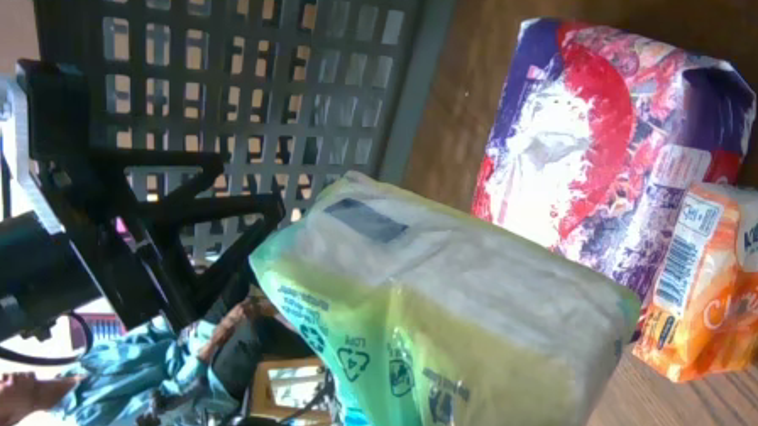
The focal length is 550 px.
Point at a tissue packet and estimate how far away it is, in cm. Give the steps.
Location: (743, 227)
Opposite edges: (687, 378), (754, 192)
Size in pixels = sqrt((754 - 687)^2 + (378 - 192)^2) = 198 px
True size: about 7.4 cm
Distance from the camera = focal length * true size / size in pixels = 550 * 7.4 / 198 = 20.6 cm
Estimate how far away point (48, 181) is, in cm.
26.5
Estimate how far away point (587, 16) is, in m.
0.321
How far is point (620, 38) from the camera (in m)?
0.238
